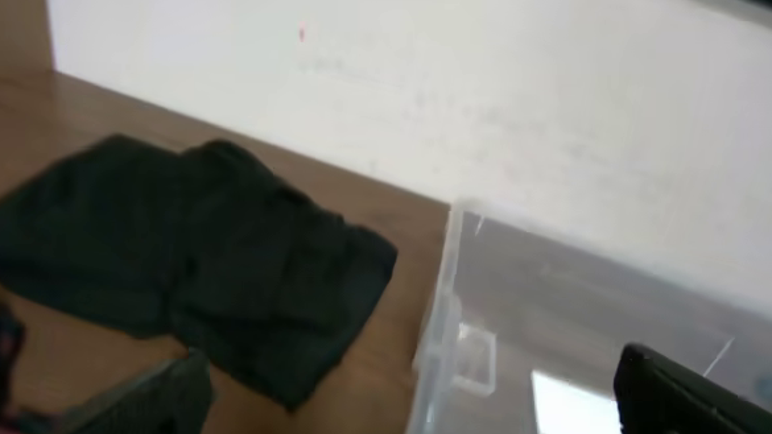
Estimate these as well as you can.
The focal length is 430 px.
Question: How far must the end effector move forward until its tips are level with the garment @ (164, 242)?
a) 0.091 m
b) 0.058 m
c) 0.142 m
d) 0.220 m
Answer: d)

Question: Estimate how far the garment @ (164, 242) sits to the left or right of the gripper tips.
a) right: 0.187 m
b) left: 0.187 m
Answer: b)

